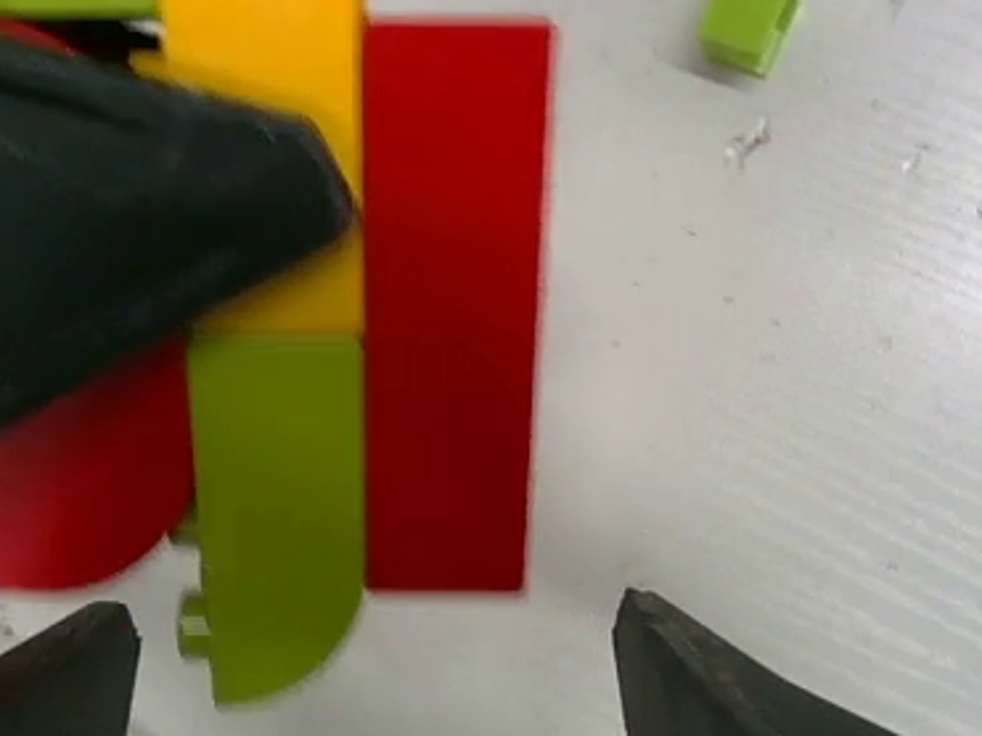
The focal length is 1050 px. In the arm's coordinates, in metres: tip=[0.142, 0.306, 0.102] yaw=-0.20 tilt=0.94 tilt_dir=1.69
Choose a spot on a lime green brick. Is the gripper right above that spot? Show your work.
Lime green brick: at (742, 27)
Going straight down, the gripper lands at: (373, 619)
Offset right in the image ≈ 0.045 m
Offset up in the image ≈ 0.100 m
Image right, in the arm's axes = (cos(yaw), sin(yaw)) = (cos(-0.20), sin(-0.20)) = (0.980, -0.199)
Image up, in the arm's axes = (-sin(yaw), cos(yaw)) = (0.199, 0.980)
Move = offset right · image right + offset up · image up = 0.045 · (0.980, -0.199) + 0.100 · (0.199, 0.980) = (0.064, 0.089) m
New position = tip + move = (0.142, 0.306) + (0.064, 0.089) = (0.206, 0.395) m
Length of the move = √(0.064² + 0.089²) = 0.110 m
Lined up (within 0.02 m)? 0.110 ≥ 0.02, so no
